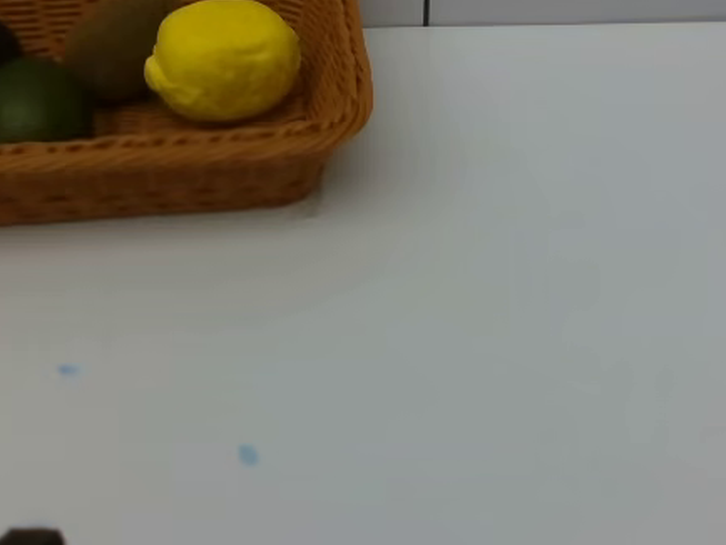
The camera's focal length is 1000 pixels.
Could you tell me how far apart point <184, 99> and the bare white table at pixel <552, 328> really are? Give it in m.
0.235
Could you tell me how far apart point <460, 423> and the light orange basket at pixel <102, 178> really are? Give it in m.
0.216
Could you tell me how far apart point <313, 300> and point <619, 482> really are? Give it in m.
0.175
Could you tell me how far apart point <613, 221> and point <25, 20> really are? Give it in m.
0.362
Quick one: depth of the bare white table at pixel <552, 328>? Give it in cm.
49.2
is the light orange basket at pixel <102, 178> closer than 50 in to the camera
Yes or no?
Yes.
